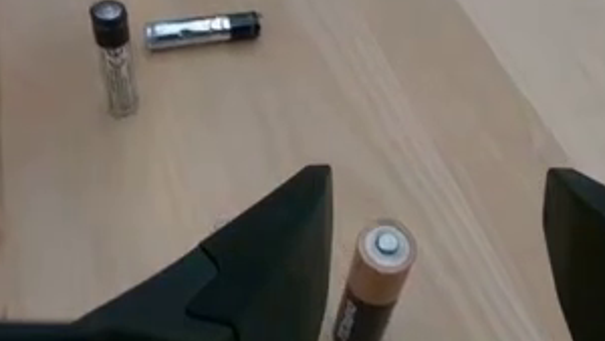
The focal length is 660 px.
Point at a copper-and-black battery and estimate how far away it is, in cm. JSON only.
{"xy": [384, 259], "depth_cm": 14.7}
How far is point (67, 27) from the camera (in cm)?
24.8
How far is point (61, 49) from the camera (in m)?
0.24
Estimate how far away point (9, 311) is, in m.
0.17
